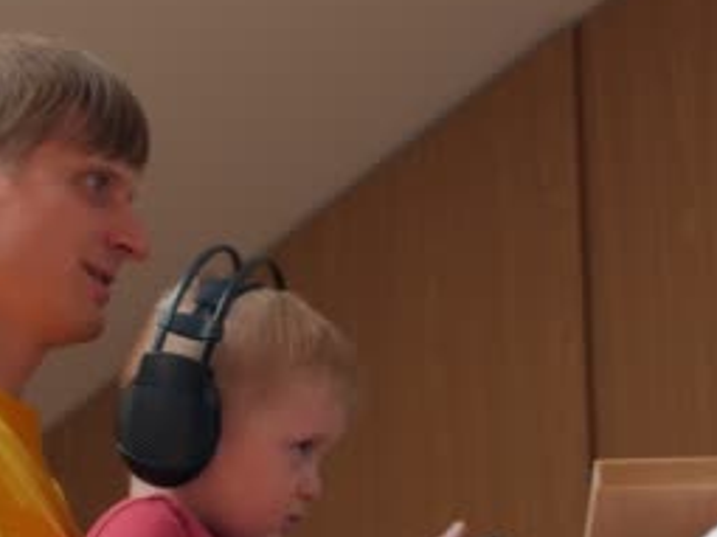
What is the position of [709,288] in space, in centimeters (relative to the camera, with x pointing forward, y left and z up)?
(351, -56, -3)

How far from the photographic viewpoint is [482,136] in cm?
397

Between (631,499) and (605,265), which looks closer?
(631,499)

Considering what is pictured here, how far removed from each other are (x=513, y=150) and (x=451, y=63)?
0.19 meters

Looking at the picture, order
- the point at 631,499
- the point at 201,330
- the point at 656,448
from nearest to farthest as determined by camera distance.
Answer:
the point at 631,499
the point at 201,330
the point at 656,448

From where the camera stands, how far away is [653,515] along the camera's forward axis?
1259mm

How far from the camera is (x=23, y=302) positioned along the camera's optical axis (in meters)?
1.70

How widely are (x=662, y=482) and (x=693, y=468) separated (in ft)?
0.07

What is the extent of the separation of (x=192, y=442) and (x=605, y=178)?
217cm

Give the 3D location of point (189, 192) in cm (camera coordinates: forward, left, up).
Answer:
(404, 31, 14)

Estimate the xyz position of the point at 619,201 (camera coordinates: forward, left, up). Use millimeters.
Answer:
(3716, -439, 113)

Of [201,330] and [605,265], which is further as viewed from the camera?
[605,265]

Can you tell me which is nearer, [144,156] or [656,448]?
[144,156]

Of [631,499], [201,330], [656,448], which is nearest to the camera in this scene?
[631,499]

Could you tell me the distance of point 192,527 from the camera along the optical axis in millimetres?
1709

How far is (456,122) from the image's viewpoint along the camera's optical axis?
4.03 metres

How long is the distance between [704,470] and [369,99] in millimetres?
2827

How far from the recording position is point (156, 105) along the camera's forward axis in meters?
3.81

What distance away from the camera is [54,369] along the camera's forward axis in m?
4.38

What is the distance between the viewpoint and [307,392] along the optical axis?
5.87 feet

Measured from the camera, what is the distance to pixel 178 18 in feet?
12.0

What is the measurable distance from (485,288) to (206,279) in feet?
6.91

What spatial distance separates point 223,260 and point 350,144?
0.32 meters
